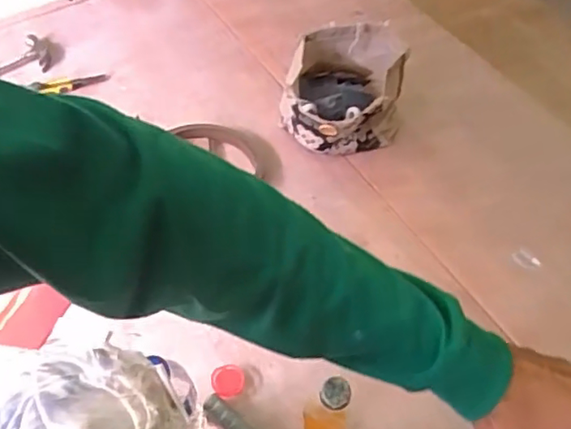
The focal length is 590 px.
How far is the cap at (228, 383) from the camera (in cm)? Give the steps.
Edges: (210, 381), (245, 381)
Real size ≈ 4.5 cm
Size in the image = 245 - 210 = 35 px
Depth = focal length * real size / size in the image = 590 * 4.5 / 35 = 75.9 cm
